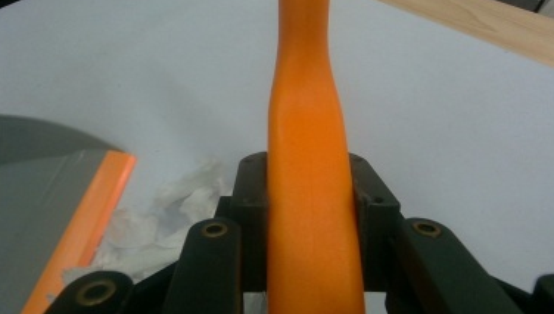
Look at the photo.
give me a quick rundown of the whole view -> Black gripper fingers are closed around an orange handle-like object that runs up the middle of the frame. To the left there's some crumpled whitish material next to a grey item with an orange edge. It's all over a pale surface, with a strip of light wood at the top right.
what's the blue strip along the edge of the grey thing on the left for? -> That strip is orange, not blue, and it looks like the front lip of the grey item.
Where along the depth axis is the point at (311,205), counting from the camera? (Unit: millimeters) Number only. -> 81
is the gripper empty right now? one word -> No
